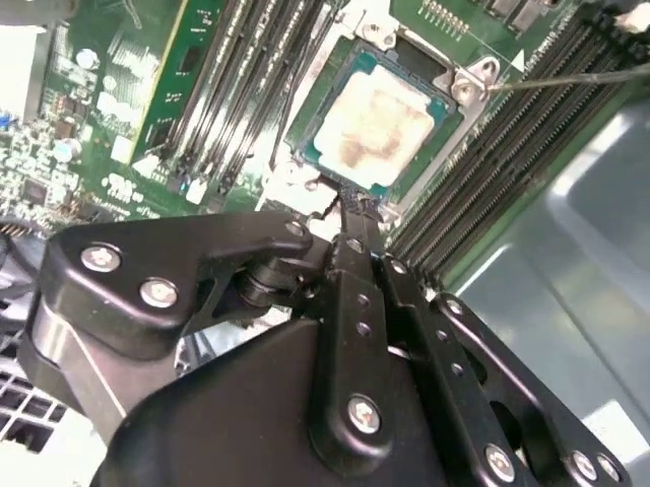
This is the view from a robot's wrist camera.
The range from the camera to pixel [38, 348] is 3in.
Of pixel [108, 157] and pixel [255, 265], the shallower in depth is pixel [255, 265].
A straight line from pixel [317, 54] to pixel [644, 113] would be 6in long.
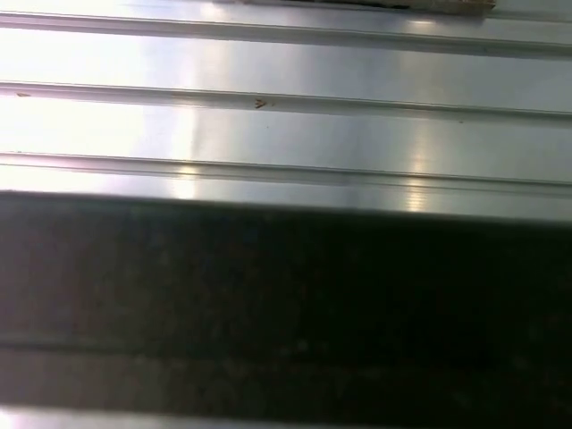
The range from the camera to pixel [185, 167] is 8in.
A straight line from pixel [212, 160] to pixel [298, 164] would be 2in long.
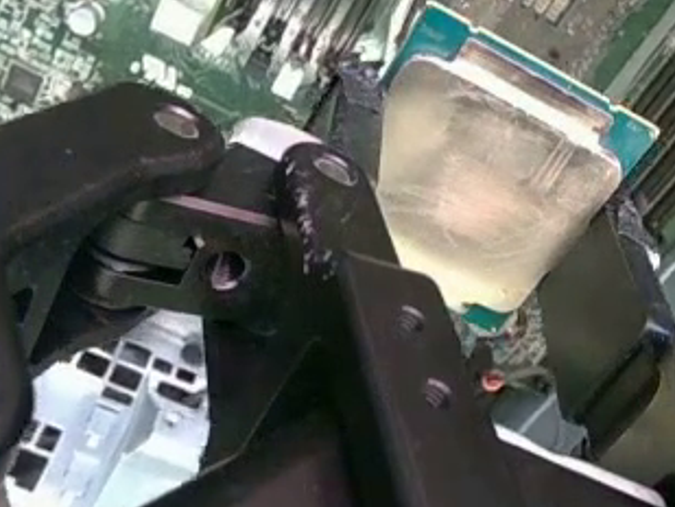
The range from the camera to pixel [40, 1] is 11in.
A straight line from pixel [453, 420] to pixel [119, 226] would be 2in long.
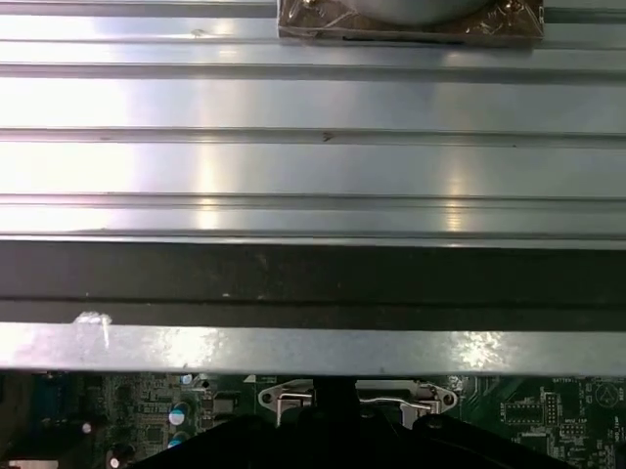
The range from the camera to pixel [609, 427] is 8in.
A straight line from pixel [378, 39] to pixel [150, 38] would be 5in long.
